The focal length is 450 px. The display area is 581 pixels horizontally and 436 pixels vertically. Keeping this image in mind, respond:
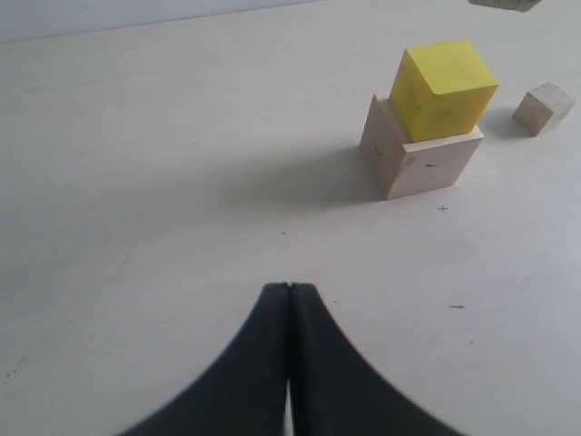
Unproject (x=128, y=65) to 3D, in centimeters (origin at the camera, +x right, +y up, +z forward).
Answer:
(-20.4, 16.7, 57.1)

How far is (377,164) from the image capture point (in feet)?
1.551

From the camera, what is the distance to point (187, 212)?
0.452m

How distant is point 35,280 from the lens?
0.407 m

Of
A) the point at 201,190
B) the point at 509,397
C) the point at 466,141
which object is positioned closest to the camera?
the point at 509,397

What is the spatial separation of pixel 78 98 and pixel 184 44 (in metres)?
0.154

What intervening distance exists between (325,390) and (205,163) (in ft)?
1.422

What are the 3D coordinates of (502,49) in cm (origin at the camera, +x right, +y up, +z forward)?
(29.3, 20.3, 61.9)

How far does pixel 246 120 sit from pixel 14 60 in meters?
0.310

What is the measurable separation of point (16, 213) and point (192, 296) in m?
0.200

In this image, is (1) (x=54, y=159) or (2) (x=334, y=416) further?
(1) (x=54, y=159)

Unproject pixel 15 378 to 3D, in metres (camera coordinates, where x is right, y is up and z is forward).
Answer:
(-0.218, -0.144, 0.360)

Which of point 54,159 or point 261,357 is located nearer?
point 261,357

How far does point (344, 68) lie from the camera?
0.584 meters

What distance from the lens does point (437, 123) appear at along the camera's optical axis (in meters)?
0.394

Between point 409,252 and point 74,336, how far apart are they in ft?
1.017

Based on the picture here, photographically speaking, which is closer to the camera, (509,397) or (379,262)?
(509,397)

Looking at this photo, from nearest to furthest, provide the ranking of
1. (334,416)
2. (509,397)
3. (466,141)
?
(334,416) → (509,397) → (466,141)

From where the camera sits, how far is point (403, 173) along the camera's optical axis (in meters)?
0.432

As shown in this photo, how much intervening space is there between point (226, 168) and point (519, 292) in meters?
0.313

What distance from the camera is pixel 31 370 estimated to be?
0.364 m

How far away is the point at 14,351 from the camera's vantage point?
372 mm

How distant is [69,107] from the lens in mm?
527
